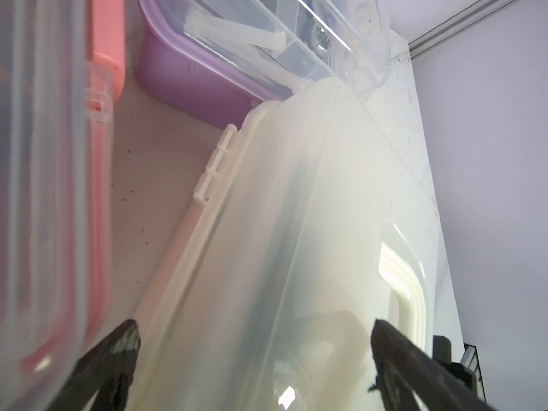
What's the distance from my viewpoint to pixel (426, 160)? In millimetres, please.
Depth: 569 millimetres.

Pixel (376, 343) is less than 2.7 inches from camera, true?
nope

